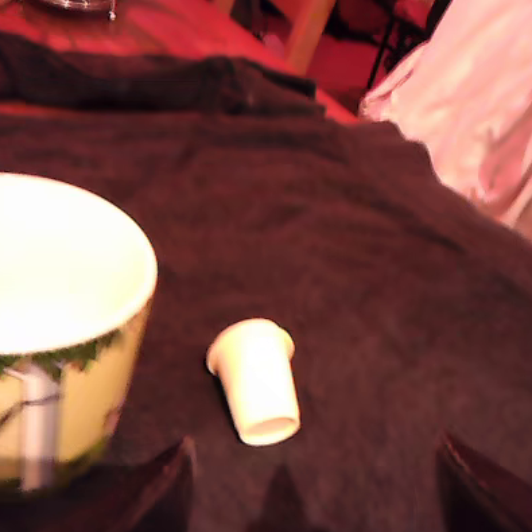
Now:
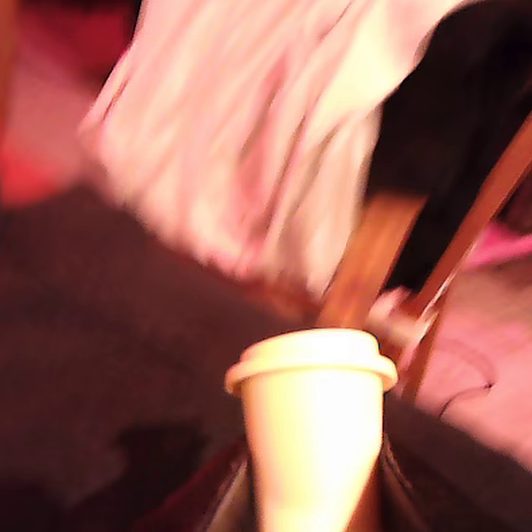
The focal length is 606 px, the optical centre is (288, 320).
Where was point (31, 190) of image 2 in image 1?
[349, 116]
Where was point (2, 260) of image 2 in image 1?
[327, 153]
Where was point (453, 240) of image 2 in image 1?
out of view
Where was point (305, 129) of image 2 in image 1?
out of view
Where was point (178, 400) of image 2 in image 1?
[448, 269]
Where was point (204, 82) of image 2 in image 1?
[485, 74]
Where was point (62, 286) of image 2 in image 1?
[368, 180]
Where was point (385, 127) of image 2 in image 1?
out of view
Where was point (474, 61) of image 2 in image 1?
out of view
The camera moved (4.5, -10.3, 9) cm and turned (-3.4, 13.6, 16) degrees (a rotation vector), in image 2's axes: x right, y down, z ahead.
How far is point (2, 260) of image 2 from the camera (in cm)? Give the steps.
In image 1: (327, 153)
Lens distortion: small
Corrected for the turn = (327, 153) rotated by (3.4, -13.6, -16) degrees = (128, 126)
Shift in y = 126 - 260 = -134 px
Pixels from centre = 126 - 320 = -194 px
Depth = (focal length * move down - pixels from centre * move ahead) / shift = (606 * (-10.3) - (-194) * 9) / (-134) = (-6241.8 - (-1746)) / (-134) = -4495.8 / (-134) = 33.6 cm
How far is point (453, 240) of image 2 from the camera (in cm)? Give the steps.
In image 1: out of view, so can't triangulate
Depth: about 50.5 cm
